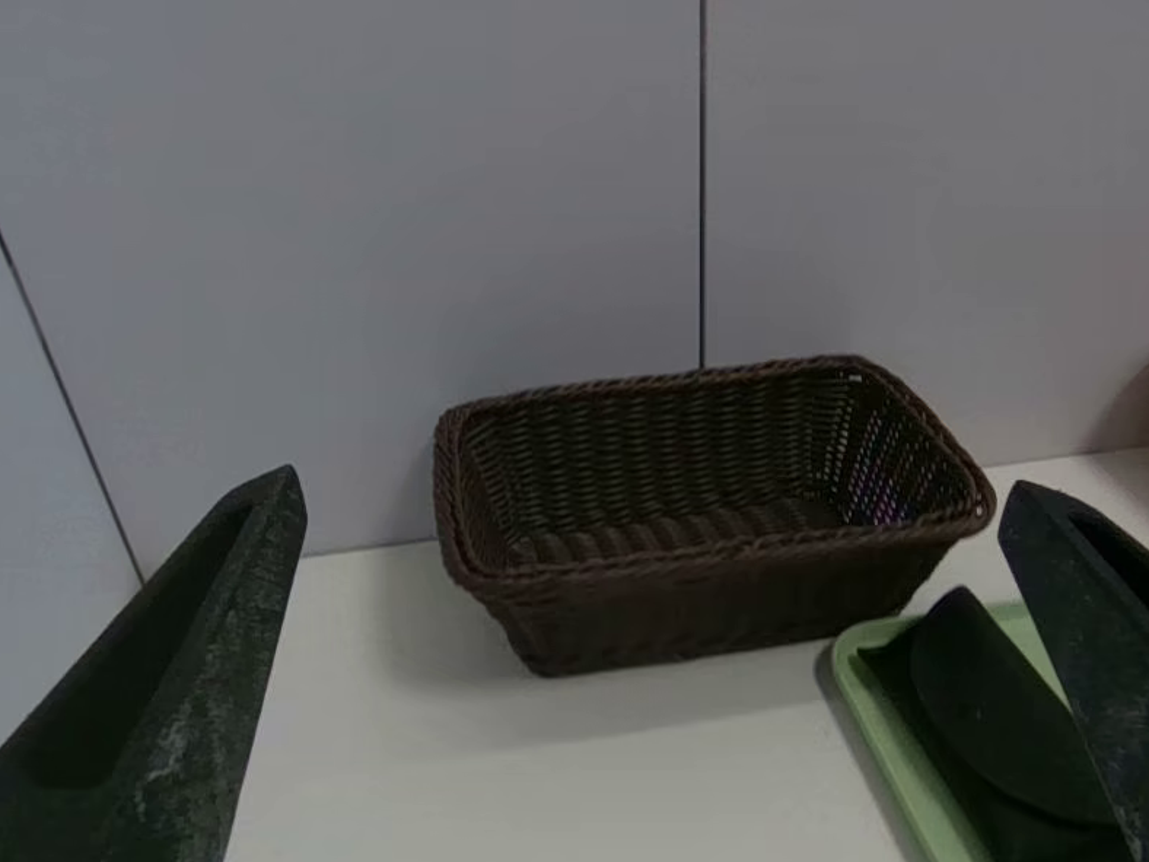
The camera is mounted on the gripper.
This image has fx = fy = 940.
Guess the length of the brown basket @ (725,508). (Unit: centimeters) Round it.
Approximately 29 cm.
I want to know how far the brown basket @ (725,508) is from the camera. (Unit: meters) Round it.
Approximately 0.66 m.
